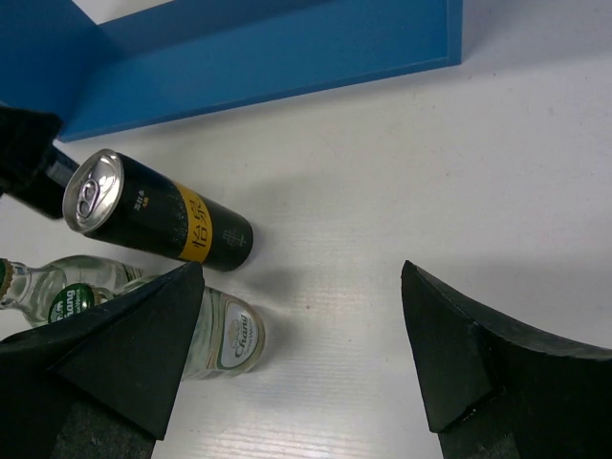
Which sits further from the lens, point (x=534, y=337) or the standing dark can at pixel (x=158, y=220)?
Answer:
the standing dark can at pixel (x=158, y=220)
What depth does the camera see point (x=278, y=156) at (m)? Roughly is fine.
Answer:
approximately 0.38 m
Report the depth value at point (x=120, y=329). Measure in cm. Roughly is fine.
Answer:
approximately 9 cm
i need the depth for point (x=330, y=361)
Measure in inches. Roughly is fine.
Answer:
approximately 12 in
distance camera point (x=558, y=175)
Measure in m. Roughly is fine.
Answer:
approximately 0.29 m
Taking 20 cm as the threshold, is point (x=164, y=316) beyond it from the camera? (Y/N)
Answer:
N
